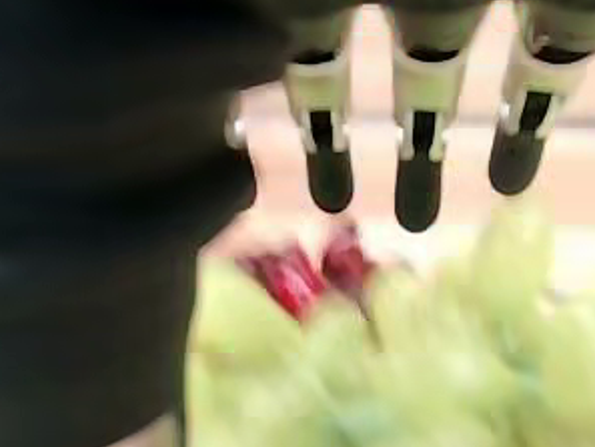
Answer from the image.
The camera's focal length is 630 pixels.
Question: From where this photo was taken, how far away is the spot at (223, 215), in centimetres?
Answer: 6.2 cm

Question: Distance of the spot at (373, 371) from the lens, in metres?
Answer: 0.155 m

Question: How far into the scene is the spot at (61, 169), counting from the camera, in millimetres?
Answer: 51 mm

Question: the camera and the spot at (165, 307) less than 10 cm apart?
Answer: yep

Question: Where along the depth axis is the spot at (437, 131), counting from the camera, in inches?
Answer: 6.5 in

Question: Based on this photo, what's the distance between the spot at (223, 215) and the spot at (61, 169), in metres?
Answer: 0.016 m

